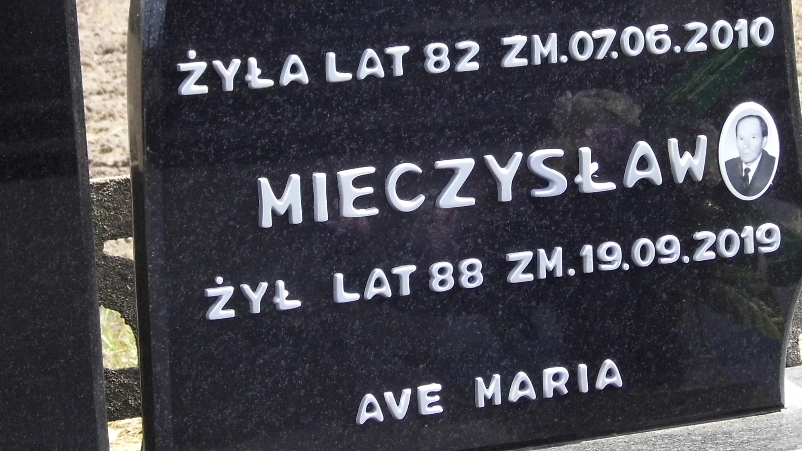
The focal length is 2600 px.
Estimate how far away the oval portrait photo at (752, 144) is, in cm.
284.5
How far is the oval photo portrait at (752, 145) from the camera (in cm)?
284.5
